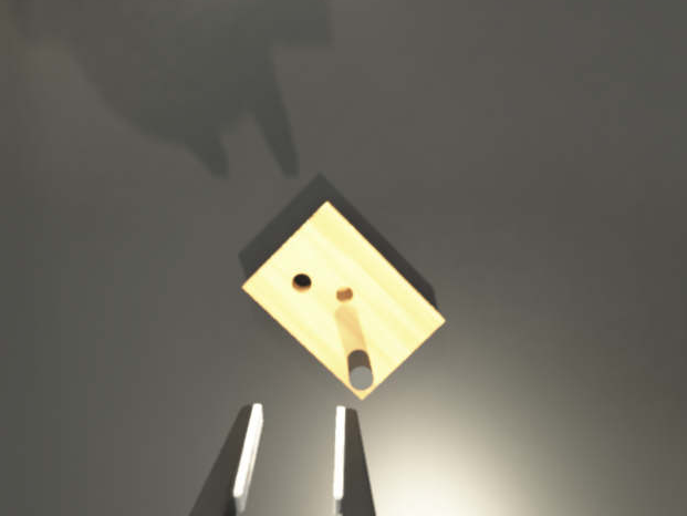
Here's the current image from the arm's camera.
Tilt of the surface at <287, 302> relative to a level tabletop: 0°
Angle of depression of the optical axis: 81°
